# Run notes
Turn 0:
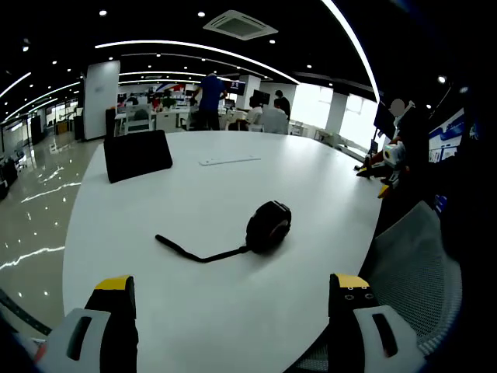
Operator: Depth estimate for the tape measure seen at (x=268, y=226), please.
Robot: 26.3 cm, roughly.
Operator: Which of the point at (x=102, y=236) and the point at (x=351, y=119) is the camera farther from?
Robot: The point at (x=351, y=119) is more distant.
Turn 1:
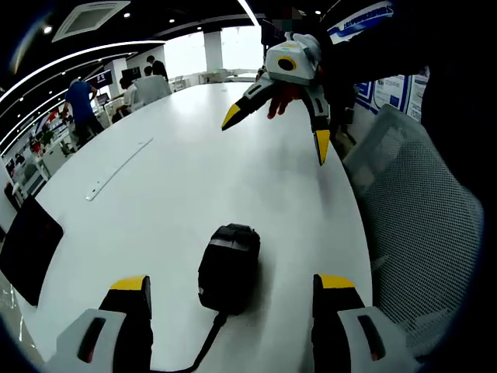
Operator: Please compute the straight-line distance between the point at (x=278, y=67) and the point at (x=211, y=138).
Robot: approx 30.1 cm
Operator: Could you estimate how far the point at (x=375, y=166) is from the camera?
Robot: About 26.6 cm from the camera.
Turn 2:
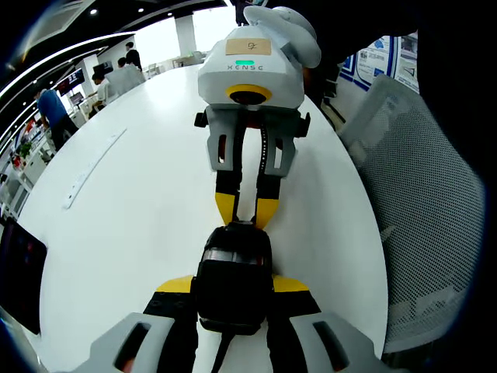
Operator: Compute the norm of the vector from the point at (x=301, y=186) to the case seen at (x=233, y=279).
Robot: roughly 18.4 cm
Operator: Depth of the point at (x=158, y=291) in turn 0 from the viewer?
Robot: The depth is 19.4 cm.
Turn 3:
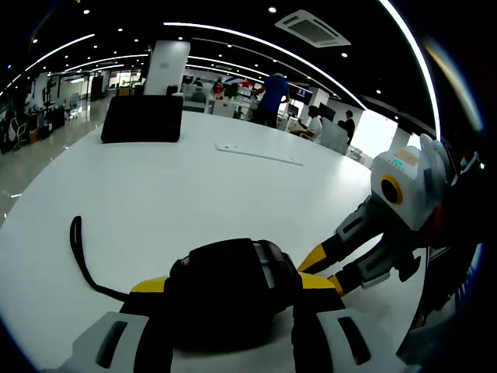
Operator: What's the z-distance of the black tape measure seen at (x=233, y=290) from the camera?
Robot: I'd estimate 7.0 cm.
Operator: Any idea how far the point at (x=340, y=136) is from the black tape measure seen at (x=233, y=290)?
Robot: That's roughly 185.8 cm.
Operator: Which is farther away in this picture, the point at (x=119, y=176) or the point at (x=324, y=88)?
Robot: Farther: the point at (x=324, y=88)
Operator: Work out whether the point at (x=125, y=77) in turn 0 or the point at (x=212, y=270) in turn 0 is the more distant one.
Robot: My answer is the point at (x=125, y=77) in turn 0.
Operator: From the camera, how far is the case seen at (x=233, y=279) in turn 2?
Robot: The camera is 7.9 cm from the case seen at (x=233, y=279) in turn 2.
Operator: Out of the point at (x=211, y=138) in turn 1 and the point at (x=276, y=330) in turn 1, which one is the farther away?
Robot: The point at (x=211, y=138) in turn 1 lies farther out.
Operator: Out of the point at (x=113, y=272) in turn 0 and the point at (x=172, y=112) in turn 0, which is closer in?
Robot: The point at (x=113, y=272) in turn 0, it seems.
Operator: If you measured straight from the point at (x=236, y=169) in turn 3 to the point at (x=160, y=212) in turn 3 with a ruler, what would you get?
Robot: 19.7 cm
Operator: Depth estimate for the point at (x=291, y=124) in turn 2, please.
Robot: Maybe 13.4 cm.
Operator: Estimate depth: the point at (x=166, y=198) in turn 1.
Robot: Roughly 28.4 cm.
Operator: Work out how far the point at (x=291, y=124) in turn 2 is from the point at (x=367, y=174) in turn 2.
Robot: I'd say 24.3 cm.
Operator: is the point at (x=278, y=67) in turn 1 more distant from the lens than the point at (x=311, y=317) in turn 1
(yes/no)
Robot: yes
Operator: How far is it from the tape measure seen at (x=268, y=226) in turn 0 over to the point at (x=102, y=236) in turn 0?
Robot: Just about 32.4 cm.
